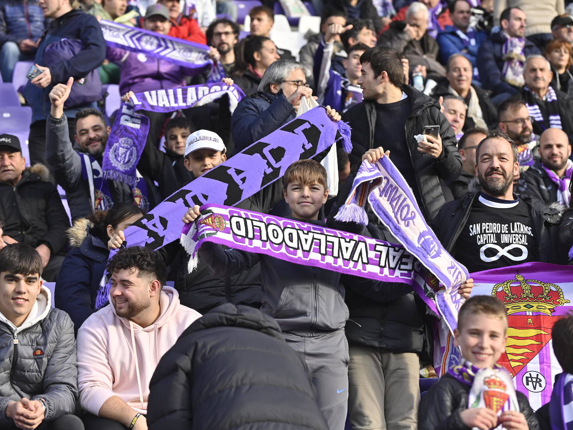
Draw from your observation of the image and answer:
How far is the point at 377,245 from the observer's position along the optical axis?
10.8 meters

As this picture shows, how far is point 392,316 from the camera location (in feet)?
35.3

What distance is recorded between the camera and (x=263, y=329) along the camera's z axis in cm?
697

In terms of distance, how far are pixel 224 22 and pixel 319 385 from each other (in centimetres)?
975

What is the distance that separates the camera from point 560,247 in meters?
11.3

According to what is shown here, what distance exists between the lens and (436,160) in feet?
40.2

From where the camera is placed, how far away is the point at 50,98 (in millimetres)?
14135

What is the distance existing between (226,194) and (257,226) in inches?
51.8

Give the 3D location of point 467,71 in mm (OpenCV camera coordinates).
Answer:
(1865, -1480, 18802)

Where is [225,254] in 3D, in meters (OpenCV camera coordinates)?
(-0.35, 0.23, 10.49)

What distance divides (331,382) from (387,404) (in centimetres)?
72

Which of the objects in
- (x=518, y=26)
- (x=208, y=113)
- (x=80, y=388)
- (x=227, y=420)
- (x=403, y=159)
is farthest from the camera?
(x=518, y=26)

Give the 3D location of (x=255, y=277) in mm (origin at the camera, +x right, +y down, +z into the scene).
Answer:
(-196, 397, 11540)

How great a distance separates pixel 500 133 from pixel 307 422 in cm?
582

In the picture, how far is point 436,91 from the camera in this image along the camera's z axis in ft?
61.2

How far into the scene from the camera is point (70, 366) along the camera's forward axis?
10.1m

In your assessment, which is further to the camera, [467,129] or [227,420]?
[467,129]

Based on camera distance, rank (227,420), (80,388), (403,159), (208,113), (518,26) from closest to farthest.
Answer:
(227,420), (80,388), (403,159), (208,113), (518,26)

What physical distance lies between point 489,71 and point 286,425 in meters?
16.5

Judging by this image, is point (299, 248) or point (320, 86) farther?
point (320, 86)

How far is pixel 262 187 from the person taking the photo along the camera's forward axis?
12009 mm

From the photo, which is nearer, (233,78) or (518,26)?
(233,78)

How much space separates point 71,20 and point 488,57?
7.48 meters
